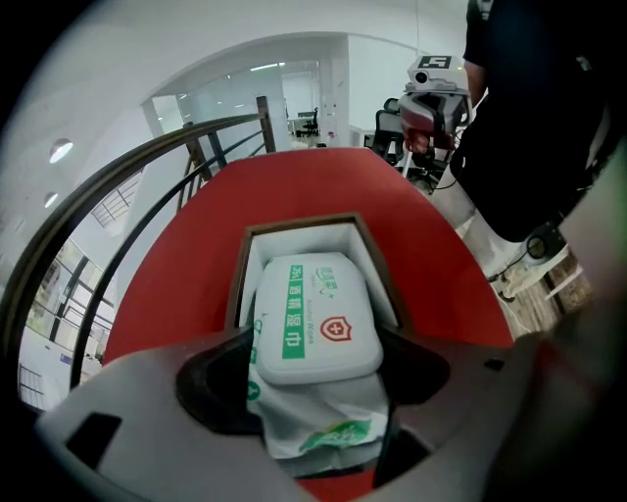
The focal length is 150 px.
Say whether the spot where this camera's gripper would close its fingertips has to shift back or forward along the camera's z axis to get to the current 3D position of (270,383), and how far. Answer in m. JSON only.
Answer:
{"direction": "back", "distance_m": 0.050}

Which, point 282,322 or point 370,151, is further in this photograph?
point 370,151

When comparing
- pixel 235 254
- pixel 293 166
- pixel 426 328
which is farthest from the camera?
pixel 293 166

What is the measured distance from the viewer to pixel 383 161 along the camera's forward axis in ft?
1.700

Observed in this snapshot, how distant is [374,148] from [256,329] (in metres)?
1.964

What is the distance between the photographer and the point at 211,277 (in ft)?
0.776

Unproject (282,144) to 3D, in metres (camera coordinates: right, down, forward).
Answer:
(-0.822, -2.709, 3.239)

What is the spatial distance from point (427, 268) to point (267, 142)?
7.816 feet

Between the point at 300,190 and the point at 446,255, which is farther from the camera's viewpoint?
the point at 300,190

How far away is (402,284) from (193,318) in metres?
0.335

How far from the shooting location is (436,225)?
0.272 metres

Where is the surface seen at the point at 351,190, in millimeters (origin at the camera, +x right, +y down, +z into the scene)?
(97, -162, 374)

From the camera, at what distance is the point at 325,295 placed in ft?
0.320

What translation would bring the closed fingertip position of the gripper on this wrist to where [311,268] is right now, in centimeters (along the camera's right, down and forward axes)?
(-1.1, -4.0, 0.2)

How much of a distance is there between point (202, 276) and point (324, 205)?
0.301 m

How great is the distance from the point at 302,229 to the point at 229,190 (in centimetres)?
45.1

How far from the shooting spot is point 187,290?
0.728 ft

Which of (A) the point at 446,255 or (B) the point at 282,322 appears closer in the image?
(B) the point at 282,322

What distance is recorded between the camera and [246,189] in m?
0.434

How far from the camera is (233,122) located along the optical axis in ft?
2.638

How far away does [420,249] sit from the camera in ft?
0.780

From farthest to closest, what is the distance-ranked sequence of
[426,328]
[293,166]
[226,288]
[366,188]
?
[293,166]
[366,188]
[226,288]
[426,328]

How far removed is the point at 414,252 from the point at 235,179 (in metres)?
0.624

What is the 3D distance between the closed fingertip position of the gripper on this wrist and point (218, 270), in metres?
0.232

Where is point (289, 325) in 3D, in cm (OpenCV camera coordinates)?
(-1.5, 4.5, 8.3)

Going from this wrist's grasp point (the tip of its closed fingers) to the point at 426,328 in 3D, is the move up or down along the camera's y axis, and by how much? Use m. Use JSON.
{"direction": "down", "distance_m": 0.051}

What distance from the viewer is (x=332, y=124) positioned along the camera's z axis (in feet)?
7.314
